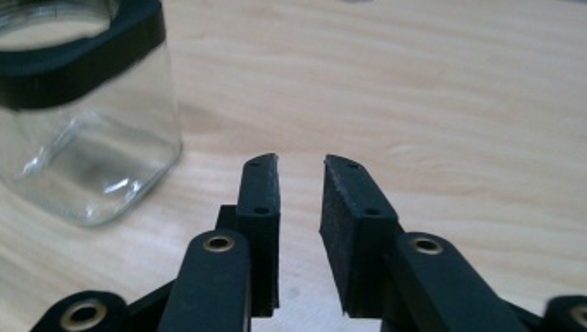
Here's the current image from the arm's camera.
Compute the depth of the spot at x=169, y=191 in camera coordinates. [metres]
0.178 m.
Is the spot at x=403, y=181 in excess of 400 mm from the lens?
No.
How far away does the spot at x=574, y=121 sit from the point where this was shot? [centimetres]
24.1 cm.
